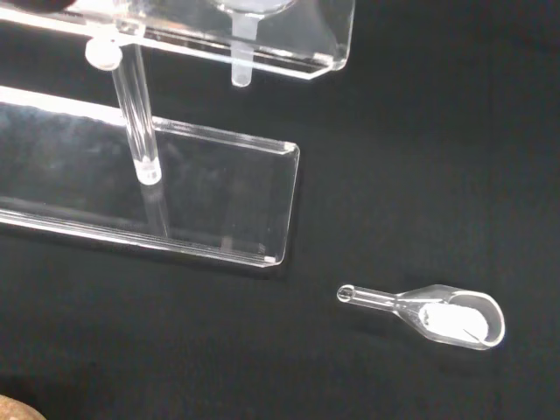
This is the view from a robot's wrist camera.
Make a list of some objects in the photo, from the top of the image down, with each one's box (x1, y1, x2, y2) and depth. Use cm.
clear acrylic rack: [0, 0, 354, 267]; 36.5 cm
glass scoop: [337, 284, 505, 350]; 34.3 cm
white powder: [419, 303, 488, 343]; 34.3 cm

